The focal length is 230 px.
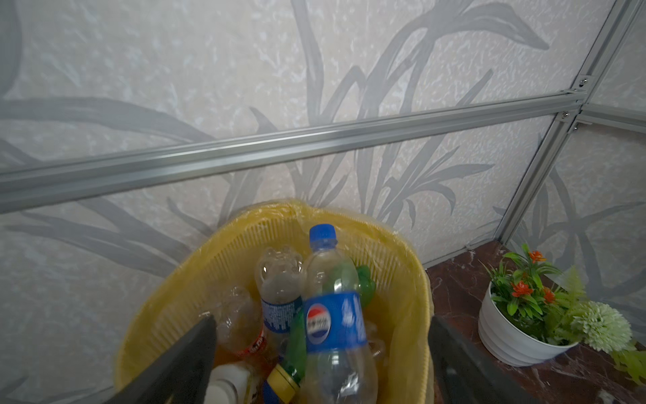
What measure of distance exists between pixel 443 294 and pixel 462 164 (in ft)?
0.965

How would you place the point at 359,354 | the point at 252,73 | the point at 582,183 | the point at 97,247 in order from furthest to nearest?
the point at 582,183
the point at 97,247
the point at 252,73
the point at 359,354

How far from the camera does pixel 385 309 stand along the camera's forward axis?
0.280m

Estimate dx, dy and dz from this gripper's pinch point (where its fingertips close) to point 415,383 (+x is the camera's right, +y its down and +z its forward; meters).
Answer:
(0.069, 0.074, 0.072)

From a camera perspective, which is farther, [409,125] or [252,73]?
[409,125]

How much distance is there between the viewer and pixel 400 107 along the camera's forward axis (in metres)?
0.373

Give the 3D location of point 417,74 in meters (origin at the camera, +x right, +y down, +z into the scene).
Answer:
(0.149, -0.185, 0.354)

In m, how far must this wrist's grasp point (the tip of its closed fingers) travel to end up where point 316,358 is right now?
0.123

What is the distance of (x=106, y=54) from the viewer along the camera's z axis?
0.218m

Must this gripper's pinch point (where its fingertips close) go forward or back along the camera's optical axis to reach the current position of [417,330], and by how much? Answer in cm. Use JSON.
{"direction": "forward", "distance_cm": 10.1}

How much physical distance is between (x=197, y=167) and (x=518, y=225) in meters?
0.854

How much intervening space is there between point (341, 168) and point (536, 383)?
0.505 meters

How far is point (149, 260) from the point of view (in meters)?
0.338

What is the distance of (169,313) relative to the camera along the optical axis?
230 mm

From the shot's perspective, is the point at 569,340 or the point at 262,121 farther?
the point at 569,340

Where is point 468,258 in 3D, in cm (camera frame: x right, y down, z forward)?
(41.5, 15.1, 63.9)

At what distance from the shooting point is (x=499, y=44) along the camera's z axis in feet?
1.256

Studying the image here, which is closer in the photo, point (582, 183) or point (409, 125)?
point (409, 125)

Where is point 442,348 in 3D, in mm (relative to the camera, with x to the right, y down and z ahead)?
(45, 51, 83)

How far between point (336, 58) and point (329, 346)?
31.0 cm

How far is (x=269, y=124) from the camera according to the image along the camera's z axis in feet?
1.007

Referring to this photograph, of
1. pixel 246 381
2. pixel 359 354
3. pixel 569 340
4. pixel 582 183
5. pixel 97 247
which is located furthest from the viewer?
pixel 582 183

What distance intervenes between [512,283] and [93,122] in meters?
0.626

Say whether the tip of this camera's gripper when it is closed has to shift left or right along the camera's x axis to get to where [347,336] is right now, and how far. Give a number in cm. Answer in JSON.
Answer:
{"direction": "right", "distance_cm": 2.2}

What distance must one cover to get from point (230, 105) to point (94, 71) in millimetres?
124

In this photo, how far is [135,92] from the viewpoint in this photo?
239 millimetres

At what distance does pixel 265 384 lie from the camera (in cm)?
29.1
